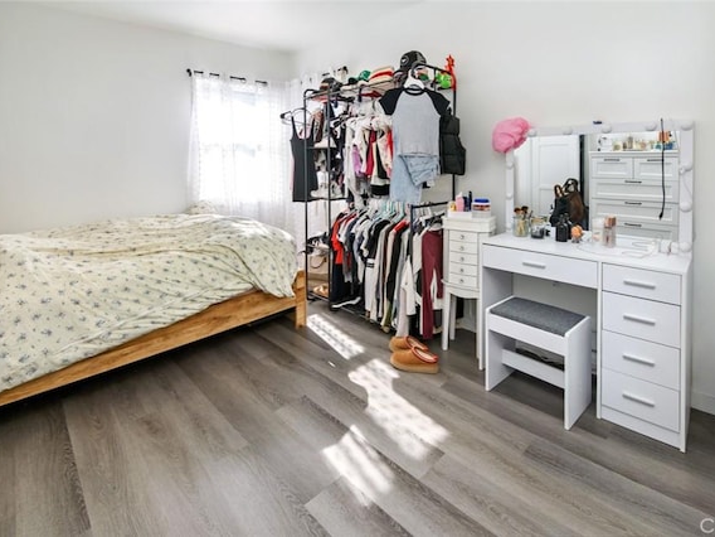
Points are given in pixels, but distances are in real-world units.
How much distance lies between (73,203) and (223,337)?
1.88 metres

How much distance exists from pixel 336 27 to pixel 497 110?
1873 mm

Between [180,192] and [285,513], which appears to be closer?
[285,513]

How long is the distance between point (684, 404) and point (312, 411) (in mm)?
1690

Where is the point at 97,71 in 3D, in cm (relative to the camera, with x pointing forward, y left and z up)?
(380, 223, 169)

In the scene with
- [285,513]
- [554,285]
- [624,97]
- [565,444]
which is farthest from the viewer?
[554,285]

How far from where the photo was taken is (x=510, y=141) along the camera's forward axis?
2688mm

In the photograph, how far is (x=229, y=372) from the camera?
2722 mm

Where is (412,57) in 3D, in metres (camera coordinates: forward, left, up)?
(2.96, -0.38, 1.44)

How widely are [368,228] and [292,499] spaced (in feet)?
6.56

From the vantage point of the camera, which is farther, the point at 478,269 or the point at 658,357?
the point at 478,269

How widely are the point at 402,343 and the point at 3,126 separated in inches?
138

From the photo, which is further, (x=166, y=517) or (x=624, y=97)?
(x=624, y=97)

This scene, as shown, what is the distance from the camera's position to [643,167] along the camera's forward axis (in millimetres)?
2203

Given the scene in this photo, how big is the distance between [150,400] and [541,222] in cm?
248

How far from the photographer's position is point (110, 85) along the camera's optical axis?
387 centimetres

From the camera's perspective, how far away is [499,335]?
2426 millimetres

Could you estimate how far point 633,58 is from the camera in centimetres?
221

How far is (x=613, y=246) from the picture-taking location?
2.26 m

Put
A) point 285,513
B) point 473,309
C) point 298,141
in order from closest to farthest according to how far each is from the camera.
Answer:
1. point 285,513
2. point 473,309
3. point 298,141

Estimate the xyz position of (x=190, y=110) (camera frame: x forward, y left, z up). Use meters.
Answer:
(4.30, 1.63, 1.55)

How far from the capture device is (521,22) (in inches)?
106

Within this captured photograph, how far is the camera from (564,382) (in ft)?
6.97
